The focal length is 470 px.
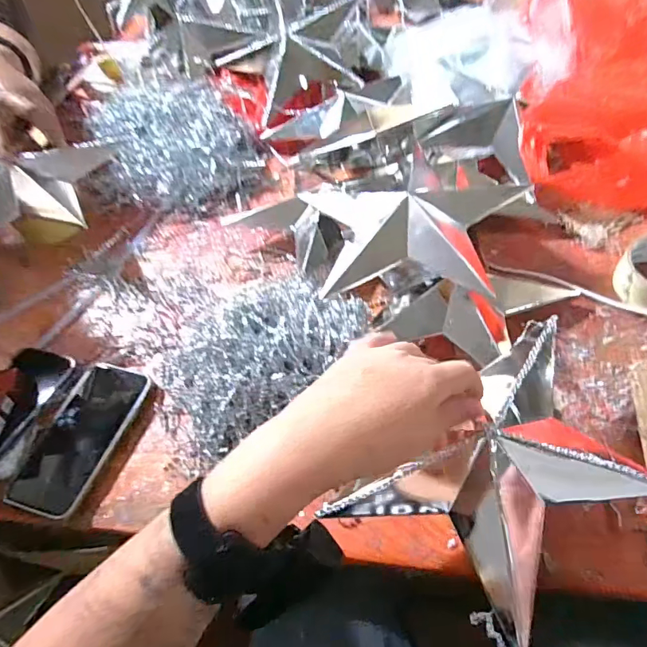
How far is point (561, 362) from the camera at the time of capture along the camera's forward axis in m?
0.46

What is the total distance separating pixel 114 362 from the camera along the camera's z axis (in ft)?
1.89

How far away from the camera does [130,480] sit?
19.34 inches

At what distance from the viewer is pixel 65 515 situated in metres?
0.47

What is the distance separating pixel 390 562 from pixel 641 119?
1.905 ft

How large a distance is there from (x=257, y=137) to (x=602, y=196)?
0.51m

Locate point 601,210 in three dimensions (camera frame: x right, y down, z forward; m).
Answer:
(0.354, -0.143, 0.563)

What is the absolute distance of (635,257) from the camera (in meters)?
0.52

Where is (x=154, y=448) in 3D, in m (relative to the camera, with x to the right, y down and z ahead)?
(-0.167, 0.128, 0.503)

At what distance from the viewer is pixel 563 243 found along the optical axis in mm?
549

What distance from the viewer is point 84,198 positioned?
754 mm

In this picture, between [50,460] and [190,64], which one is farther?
[190,64]

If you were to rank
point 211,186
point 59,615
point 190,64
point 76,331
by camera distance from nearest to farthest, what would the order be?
point 59,615
point 76,331
point 211,186
point 190,64

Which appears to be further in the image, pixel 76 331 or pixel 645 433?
pixel 76 331

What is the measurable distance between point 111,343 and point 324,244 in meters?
0.28

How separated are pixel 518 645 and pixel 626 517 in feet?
0.54

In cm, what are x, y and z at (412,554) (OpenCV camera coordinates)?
(7.8, 19.8, 39.4)

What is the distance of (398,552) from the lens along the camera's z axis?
15.62 inches

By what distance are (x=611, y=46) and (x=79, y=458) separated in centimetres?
81.7

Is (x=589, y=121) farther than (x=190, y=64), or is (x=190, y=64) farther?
(x=190, y=64)

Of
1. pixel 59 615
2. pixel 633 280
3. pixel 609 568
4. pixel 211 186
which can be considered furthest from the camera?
pixel 211 186

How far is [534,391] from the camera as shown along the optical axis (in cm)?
36.1

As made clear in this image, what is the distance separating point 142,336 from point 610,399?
52.4cm
